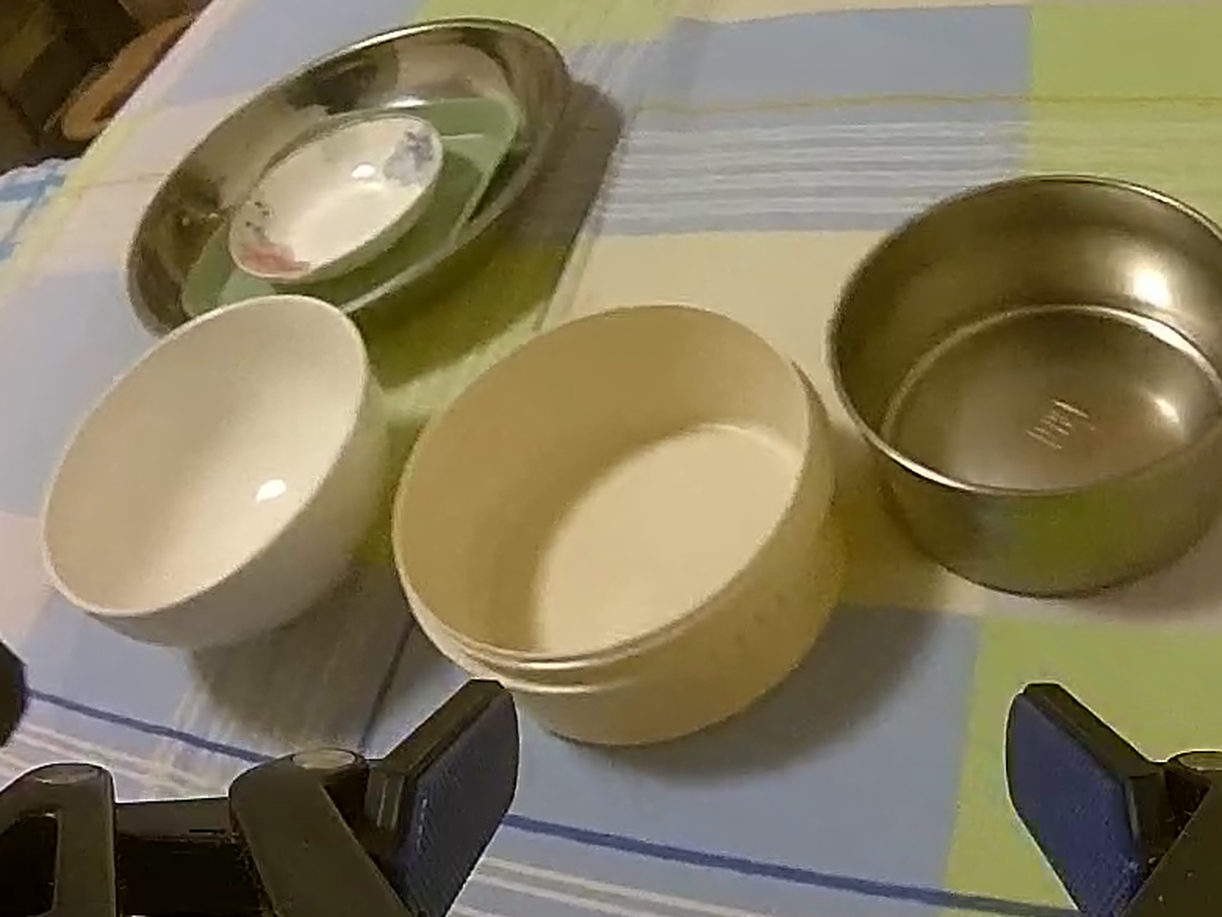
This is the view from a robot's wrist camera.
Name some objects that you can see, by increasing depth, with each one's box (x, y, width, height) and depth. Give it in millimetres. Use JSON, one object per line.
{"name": "white bowl", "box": [393, 305, 447, 437], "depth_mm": 348}
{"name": "white bowl", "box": [42, 296, 341, 353], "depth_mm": 371}
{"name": "green dish", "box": [180, 99, 341, 219], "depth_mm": 492}
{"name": "stainless steel bowl", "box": [127, 19, 446, 314], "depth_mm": 497}
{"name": "white bowl", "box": [228, 113, 216, 170], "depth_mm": 500}

